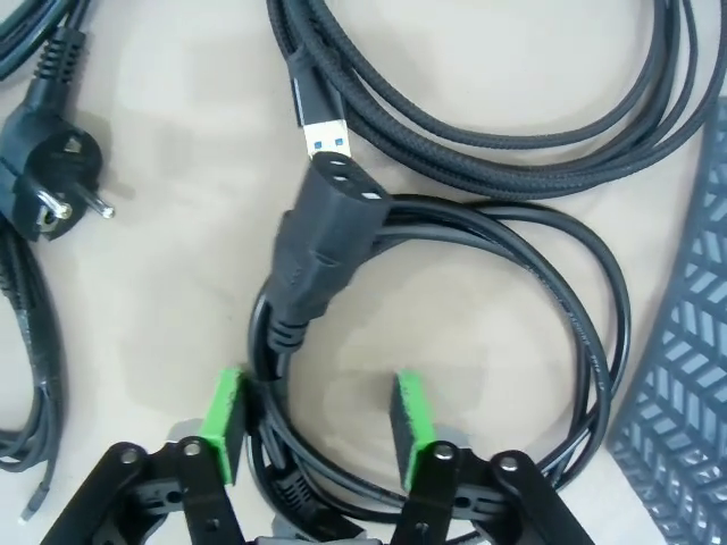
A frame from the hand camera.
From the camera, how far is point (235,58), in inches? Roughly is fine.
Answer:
4 in
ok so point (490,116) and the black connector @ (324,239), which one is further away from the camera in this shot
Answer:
Point (490,116)
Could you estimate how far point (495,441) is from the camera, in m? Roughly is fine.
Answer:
0.17 m
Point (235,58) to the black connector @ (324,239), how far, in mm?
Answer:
71 mm
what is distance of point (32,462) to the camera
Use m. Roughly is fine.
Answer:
0.14 m
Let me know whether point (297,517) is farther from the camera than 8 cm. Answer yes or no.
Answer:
Yes
